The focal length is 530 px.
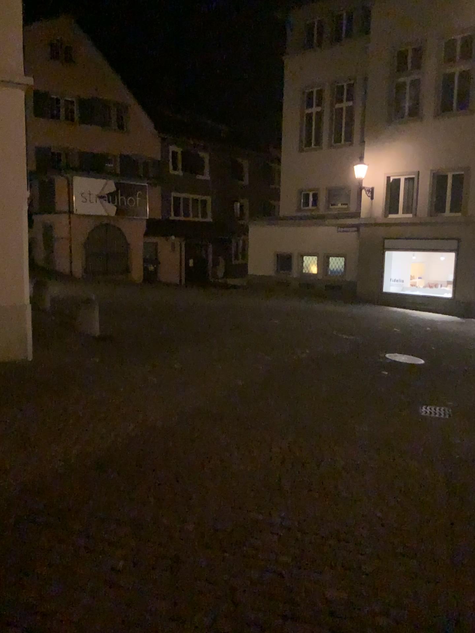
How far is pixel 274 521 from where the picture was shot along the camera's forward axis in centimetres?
331

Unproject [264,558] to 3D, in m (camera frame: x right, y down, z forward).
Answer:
(0.15, 1.36, 2.86)

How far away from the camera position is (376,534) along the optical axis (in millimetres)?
3252

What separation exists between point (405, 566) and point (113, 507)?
176 cm

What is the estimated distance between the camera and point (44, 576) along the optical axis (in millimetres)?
2533

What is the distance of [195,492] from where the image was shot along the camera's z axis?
143 inches

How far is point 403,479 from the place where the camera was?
4.17 meters

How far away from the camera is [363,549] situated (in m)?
3.06

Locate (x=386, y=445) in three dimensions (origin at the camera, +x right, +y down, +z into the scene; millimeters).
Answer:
(1400, 1270, 4934)

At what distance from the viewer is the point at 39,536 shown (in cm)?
289

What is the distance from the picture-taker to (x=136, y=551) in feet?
9.23

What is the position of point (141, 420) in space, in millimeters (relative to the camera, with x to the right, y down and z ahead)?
(-903, 1048, 4980)

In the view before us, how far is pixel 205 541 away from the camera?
299 cm

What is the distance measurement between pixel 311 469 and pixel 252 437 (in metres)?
0.76
